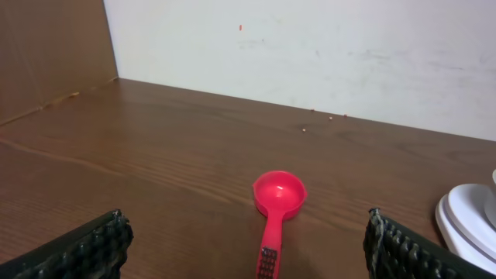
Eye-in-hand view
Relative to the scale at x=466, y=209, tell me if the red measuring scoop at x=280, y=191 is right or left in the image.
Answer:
Left
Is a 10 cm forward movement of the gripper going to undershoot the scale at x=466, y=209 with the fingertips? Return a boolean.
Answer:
True
